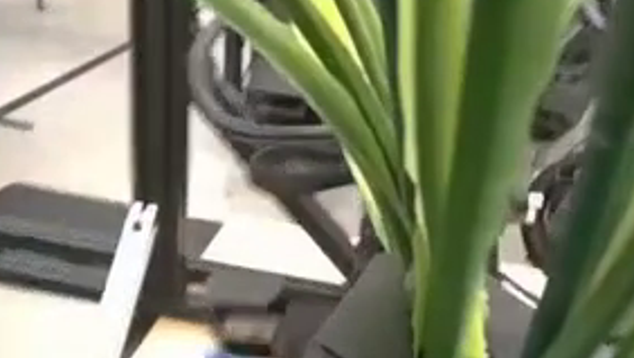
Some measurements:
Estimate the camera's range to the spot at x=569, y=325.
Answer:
It's roughly 68 mm from the lens.
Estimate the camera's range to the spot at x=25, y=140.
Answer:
It's roughly 2872 mm from the lens.
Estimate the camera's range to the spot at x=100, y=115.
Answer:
It's roughly 3120 mm from the lens.
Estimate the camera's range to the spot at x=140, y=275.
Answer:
It's roughly 584 mm from the lens.
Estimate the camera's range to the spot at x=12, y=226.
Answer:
It's roughly 709 mm from the lens.
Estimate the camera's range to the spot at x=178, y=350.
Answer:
It's roughly 600 mm from the lens.
